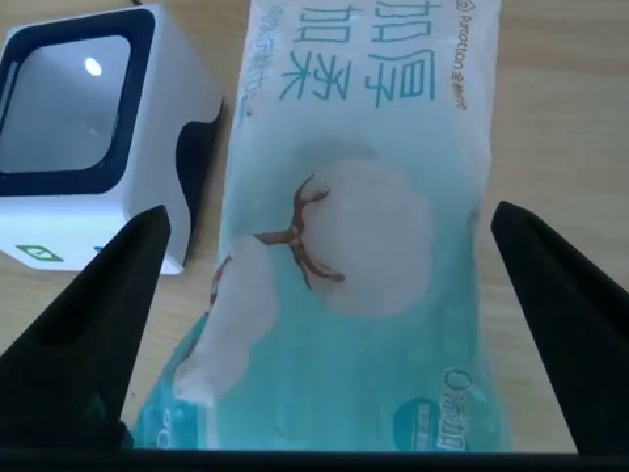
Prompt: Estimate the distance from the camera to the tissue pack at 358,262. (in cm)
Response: 12.1

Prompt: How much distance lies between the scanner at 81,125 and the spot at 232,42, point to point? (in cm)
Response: 12.4

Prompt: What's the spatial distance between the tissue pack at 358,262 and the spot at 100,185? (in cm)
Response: 11.7

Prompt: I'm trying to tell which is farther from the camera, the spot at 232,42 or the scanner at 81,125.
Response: spot at 232,42

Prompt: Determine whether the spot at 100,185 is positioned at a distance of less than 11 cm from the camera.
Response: No

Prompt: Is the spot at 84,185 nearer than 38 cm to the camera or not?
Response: Yes

